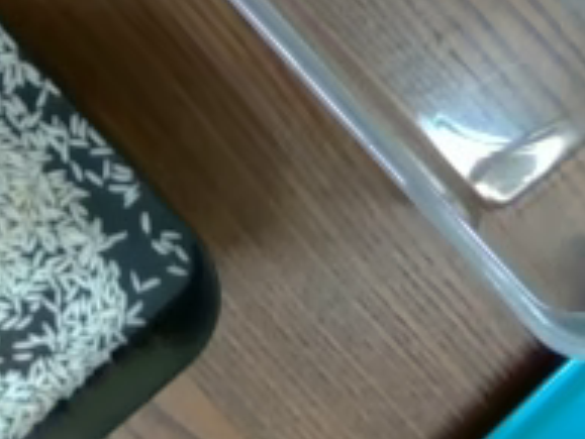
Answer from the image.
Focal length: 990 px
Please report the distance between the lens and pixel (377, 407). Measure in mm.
It's about 315 millimetres away.
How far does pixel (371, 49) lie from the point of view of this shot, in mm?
About 293 millimetres from the camera.
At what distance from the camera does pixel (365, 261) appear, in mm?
Pixel (365, 261) sits about 306 millimetres away.
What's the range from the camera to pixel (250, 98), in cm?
Close to 29.5 centimetres.
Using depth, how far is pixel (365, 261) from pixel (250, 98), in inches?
Straight line: 2.4 inches.
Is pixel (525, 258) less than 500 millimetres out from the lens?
yep
